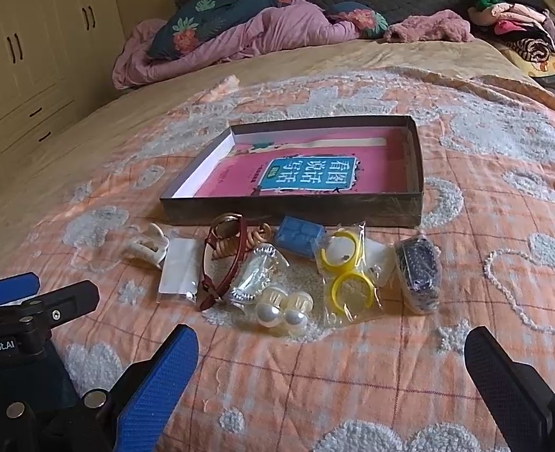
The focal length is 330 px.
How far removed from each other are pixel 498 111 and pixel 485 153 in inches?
9.08

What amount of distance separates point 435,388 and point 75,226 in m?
0.56

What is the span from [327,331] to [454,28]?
1.54 m

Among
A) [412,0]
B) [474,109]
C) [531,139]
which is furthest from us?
[412,0]

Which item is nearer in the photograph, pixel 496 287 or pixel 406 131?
pixel 496 287

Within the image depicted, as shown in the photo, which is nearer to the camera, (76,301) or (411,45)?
(76,301)

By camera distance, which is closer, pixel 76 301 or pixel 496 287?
pixel 76 301

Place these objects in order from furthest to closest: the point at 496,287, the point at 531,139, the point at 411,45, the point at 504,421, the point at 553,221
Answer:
the point at 411,45 > the point at 531,139 > the point at 553,221 > the point at 496,287 > the point at 504,421

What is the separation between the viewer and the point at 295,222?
0.33 metres

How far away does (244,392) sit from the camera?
0.23m

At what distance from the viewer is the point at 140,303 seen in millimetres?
325

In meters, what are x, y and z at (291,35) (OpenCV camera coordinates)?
(0.037, -0.940, 1.449)

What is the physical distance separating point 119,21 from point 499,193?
11.009 feet

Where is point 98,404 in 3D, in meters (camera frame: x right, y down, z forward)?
(-0.050, 0.046, 0.069)

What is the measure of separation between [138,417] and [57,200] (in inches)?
27.84

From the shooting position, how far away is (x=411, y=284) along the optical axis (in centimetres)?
23.4

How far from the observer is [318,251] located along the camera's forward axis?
0.971ft

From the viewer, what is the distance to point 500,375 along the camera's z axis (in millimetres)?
71

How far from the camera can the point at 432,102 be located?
1.962 ft

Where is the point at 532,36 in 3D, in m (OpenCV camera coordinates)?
(1.191, -0.966, 1.059)

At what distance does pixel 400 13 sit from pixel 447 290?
2067mm

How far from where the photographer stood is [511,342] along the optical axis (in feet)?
0.63

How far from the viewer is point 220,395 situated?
236mm
